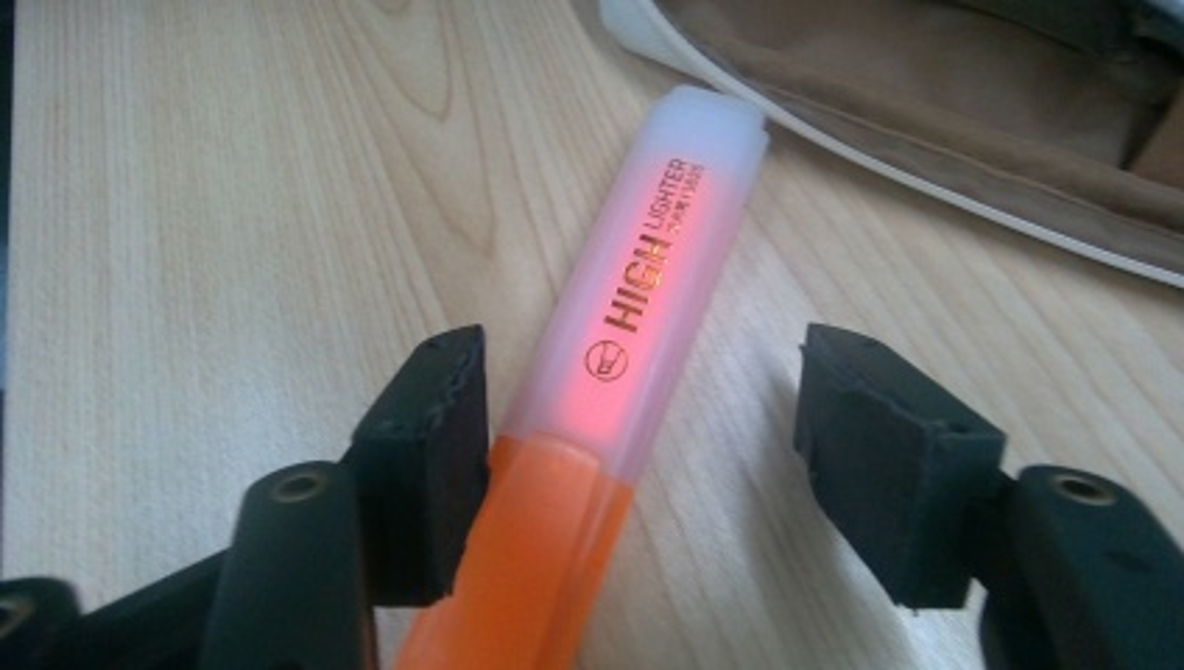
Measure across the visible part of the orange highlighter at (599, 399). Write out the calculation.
Real span: about 2.4 cm
Edges: (530, 368), (657, 426)
Span in pixels = sqrt((657 - 530)^2 + (426 - 368)^2) = 140 px
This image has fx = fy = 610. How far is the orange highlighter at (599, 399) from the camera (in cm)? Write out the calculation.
Depth = focal length * real span / span in pixels = 610 * 2.4 / 140 = 10.5 cm
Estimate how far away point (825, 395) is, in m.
0.08
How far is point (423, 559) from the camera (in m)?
0.07
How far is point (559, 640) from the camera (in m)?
0.08
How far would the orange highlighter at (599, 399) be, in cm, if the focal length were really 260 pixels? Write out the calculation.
Depth = focal length * real span / span in pixels = 260 * 2.4 / 140 = 4.5 cm
